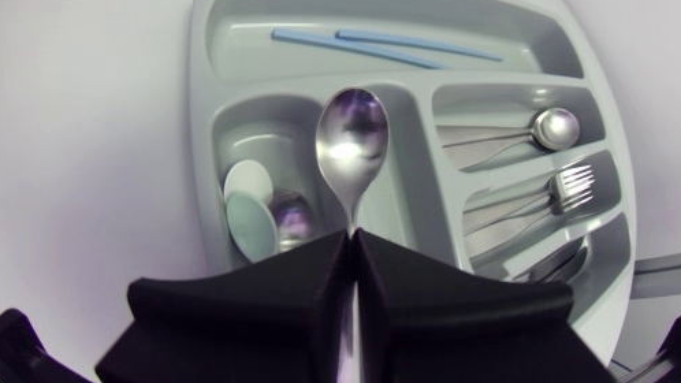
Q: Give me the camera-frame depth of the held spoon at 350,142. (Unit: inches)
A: Maybe 4.4 in.
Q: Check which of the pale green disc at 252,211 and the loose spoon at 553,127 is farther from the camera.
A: Looks like the loose spoon.
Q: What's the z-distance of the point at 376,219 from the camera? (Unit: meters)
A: Somewhere near 0.178 m.
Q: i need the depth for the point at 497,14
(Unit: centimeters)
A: 22.4 cm, roughly.
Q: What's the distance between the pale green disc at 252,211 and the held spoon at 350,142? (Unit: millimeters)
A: Just about 69 mm.
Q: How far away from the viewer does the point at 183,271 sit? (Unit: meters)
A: The camera is 0.149 m from the point at 183,271.
